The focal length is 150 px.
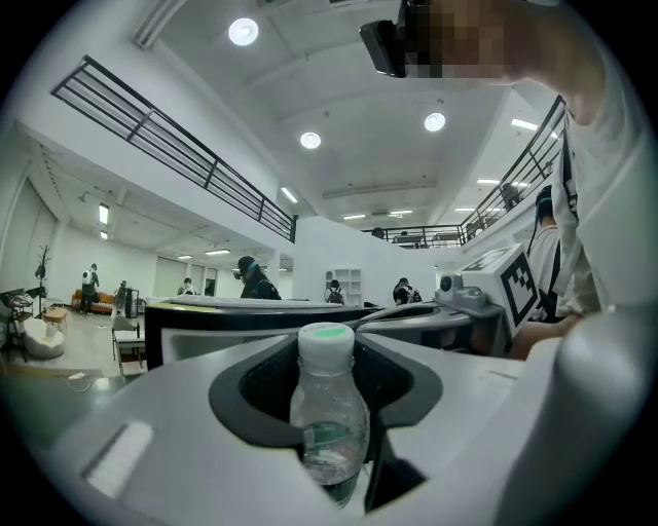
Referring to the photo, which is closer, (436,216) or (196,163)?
(196,163)

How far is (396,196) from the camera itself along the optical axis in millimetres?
6264

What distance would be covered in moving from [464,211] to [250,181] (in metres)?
8.960

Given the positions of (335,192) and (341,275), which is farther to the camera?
(335,192)

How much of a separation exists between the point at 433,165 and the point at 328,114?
12.896 ft

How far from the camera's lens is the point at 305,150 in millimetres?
4401

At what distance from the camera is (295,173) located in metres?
5.024

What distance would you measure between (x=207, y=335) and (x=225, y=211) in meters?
3.089

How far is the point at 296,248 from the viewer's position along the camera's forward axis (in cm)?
482.4

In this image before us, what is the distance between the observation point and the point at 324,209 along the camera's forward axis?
7.292m

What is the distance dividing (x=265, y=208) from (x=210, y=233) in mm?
1572

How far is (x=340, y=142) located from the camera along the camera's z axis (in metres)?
4.099

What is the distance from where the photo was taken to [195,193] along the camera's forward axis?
76.63 inches

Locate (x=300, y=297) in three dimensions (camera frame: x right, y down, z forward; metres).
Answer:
(-0.664, 1.073, 4.288)

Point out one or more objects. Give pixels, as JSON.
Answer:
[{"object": "small clear bottle", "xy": [326, 411]}]

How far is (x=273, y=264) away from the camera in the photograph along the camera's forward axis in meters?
3.980

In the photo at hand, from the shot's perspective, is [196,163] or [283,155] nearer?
[196,163]

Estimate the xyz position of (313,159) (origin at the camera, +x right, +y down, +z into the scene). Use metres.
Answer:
(-0.382, -3.427, 4.793)
